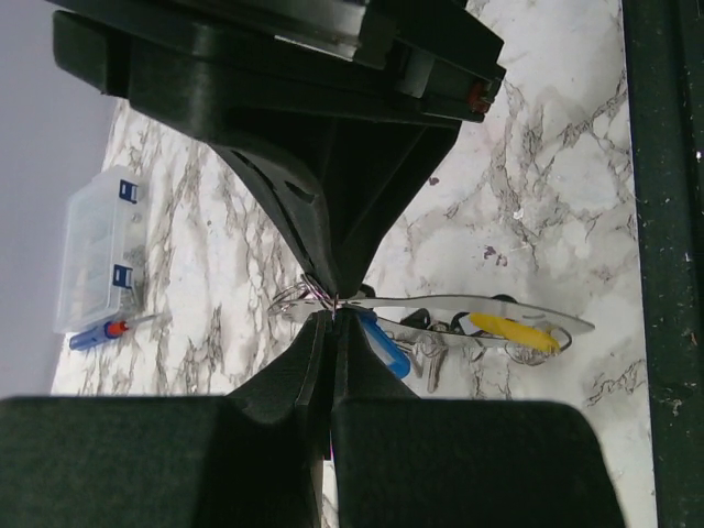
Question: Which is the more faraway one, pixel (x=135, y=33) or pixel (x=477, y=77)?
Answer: pixel (x=477, y=77)

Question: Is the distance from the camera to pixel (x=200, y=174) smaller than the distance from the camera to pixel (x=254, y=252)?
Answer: No.

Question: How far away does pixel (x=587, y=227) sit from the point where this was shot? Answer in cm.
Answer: 28.5

